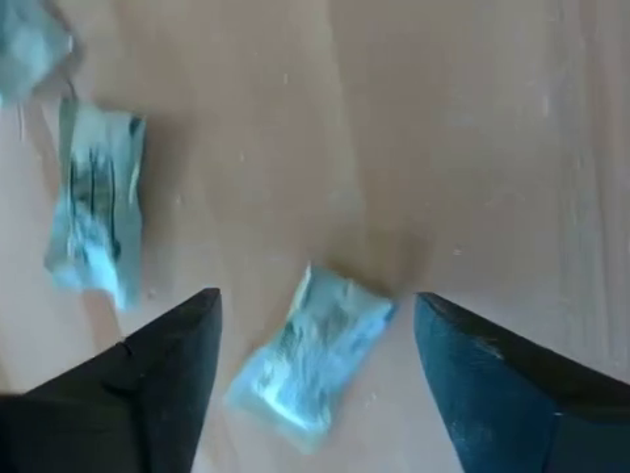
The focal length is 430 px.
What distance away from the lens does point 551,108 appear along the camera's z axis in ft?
0.340

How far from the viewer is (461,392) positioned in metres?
0.086

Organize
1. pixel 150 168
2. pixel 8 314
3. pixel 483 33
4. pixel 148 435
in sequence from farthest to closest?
pixel 8 314, pixel 150 168, pixel 483 33, pixel 148 435

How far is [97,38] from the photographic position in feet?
0.378

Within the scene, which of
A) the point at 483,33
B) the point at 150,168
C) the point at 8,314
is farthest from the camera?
the point at 8,314

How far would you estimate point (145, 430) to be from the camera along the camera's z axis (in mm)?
61

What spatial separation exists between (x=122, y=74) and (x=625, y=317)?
150 millimetres

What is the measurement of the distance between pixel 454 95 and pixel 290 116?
41mm

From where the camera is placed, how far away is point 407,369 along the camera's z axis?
0.128m

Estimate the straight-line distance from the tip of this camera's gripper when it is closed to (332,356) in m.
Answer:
0.023

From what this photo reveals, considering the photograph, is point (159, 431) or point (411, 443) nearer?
point (159, 431)

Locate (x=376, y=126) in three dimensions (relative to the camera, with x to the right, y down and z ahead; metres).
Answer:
(0.015, -0.028, 0.111)

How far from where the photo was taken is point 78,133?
4.58 inches

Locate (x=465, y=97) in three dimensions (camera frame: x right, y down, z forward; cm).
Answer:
(3.6, -3.4, 10.6)

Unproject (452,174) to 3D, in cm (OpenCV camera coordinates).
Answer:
(3.5, -1.6, 11.1)

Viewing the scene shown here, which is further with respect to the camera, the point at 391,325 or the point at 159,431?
the point at 391,325

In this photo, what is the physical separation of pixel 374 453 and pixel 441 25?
0.126 meters

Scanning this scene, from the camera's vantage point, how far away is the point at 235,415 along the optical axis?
0.144m

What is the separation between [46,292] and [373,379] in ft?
0.378

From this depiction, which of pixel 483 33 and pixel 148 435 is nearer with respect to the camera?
pixel 148 435

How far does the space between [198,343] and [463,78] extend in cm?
8.6

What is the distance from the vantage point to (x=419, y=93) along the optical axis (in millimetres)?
107

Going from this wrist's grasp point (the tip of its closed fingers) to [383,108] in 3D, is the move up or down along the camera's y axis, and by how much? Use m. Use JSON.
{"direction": "up", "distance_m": 0.053}

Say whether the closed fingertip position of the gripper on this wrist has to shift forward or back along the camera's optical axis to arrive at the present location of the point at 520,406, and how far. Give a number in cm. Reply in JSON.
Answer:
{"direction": "back", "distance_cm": 4.1}

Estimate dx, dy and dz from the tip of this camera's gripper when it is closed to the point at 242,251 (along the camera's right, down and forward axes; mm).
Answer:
(-25, -16, 17)

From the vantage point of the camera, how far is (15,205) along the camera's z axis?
13.4 centimetres

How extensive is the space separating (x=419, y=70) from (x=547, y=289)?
0.216ft
